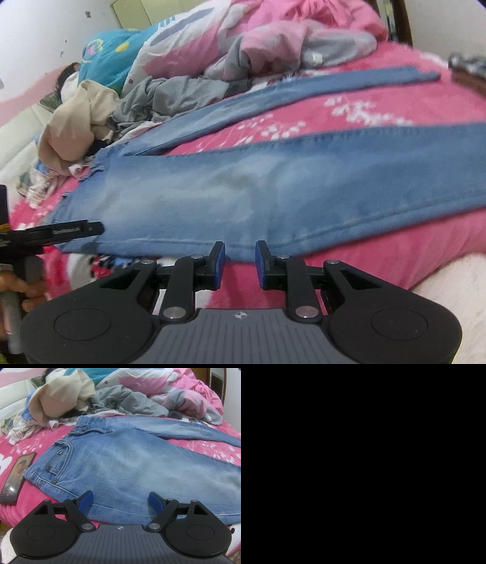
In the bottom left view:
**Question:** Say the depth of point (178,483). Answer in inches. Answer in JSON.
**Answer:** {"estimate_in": 7}

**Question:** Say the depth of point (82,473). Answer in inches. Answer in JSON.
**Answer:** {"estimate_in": 7}

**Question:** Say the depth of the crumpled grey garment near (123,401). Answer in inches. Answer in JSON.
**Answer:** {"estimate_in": 19}

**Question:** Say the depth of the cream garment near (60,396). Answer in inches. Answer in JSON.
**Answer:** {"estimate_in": 13}

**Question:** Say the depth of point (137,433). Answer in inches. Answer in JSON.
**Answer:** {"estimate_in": 10}

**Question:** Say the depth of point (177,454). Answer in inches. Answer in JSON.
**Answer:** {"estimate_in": 9}

